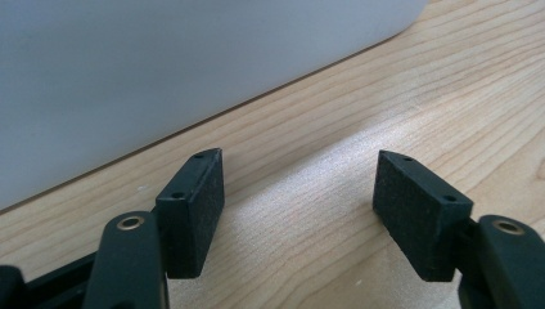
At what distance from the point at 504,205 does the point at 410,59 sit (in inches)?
3.27

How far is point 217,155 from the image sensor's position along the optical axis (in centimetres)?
8.9

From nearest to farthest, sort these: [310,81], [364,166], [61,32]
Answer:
1. [61,32]
2. [364,166]
3. [310,81]

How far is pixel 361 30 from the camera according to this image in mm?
131

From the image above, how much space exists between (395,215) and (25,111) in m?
0.108

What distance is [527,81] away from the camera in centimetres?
14.1

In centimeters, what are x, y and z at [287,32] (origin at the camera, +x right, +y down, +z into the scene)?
(0.6, -4.6, 10.6)

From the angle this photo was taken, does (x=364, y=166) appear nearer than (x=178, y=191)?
No

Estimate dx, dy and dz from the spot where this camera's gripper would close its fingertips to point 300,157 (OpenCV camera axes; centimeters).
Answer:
(0.2, -0.6, 0.5)

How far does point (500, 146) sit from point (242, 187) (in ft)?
0.374

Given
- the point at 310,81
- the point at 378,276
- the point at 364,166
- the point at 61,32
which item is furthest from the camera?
the point at 310,81

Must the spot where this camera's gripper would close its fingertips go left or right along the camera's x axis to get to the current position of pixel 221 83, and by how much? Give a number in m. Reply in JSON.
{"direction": "left", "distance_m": 0.030}

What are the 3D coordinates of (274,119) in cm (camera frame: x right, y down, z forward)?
(0.1, -1.6, 12.8)

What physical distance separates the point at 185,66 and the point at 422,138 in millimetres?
102

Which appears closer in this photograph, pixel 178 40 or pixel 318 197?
pixel 178 40

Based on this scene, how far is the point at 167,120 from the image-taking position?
11.0 cm

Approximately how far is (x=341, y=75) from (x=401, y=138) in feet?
0.145

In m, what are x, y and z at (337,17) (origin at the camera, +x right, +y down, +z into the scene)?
(0.027, -0.056, 0.114)

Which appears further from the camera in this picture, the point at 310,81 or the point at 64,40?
the point at 310,81

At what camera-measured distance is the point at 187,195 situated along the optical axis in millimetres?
66

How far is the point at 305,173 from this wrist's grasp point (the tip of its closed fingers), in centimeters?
0.4

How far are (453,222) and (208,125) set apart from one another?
0.321 ft

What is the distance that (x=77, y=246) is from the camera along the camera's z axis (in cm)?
9.9

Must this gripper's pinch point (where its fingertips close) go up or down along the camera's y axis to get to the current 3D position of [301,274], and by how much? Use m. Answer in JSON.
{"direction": "down", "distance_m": 0.033}

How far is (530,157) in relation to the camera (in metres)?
0.118

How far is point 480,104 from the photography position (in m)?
0.133

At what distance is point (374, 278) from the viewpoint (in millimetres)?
94
